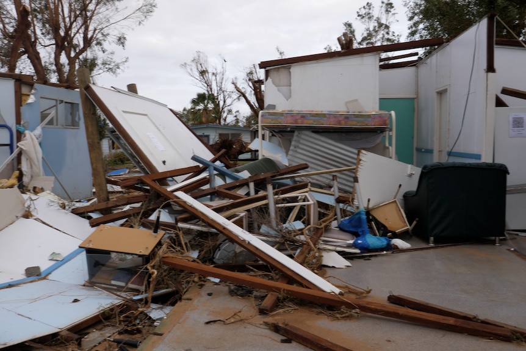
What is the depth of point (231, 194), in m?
5.98
